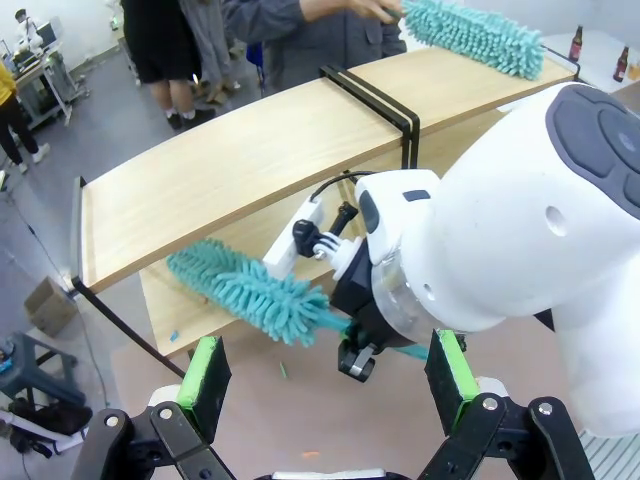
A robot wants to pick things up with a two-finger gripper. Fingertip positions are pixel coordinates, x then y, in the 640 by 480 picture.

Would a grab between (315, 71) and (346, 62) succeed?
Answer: No

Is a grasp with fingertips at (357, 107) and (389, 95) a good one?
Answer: Yes

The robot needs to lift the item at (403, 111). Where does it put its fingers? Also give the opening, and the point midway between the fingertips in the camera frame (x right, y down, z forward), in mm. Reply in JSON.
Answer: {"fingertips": [[348, 110], [381, 82]], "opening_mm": 86, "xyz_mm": [63, -204, 463]}

